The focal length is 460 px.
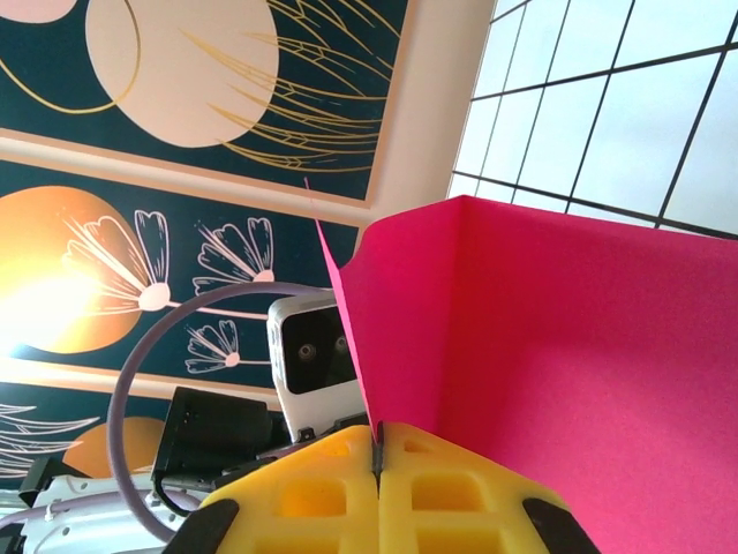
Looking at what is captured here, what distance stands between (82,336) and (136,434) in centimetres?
18.0

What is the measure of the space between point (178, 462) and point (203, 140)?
0.517 metres

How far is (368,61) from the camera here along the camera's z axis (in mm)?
648

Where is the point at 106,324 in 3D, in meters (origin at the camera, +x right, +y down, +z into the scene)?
(-0.409, 0.067, 0.706)

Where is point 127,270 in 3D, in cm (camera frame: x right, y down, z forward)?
(-36.7, -1.7, 68.9)

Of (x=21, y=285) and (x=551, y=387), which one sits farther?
(x=21, y=285)

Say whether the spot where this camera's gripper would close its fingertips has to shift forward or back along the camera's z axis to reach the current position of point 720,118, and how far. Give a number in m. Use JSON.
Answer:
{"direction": "forward", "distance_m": 0.159}

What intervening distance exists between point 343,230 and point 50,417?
1.844ft

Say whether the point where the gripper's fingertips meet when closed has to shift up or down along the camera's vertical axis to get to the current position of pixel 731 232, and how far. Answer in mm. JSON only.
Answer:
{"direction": "up", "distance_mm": 60}

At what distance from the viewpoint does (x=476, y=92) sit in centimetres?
62.2

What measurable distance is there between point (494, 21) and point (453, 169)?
196 millimetres

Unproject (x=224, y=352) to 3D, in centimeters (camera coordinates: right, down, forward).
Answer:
(-23.5, 11.5, 74.1)

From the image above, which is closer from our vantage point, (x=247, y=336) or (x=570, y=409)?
(x=570, y=409)

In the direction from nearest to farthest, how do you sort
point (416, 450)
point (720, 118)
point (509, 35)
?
point (416, 450)
point (720, 118)
point (509, 35)

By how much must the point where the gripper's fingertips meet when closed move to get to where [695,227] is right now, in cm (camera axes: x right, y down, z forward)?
(18.3, -6.5, 16.2)

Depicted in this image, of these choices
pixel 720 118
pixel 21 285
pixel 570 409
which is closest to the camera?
pixel 570 409

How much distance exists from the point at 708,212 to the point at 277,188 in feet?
1.815

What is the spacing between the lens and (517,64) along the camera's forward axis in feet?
1.679

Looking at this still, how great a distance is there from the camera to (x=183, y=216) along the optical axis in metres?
0.679

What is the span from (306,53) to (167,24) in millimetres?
187

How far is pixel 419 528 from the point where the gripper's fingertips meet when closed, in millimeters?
36

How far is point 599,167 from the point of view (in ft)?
1.135

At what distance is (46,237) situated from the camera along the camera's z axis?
0.664 metres

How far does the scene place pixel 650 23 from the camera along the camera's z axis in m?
0.315

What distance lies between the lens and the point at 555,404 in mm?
203

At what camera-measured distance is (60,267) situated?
2.217 feet

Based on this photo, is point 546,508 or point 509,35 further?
point 509,35
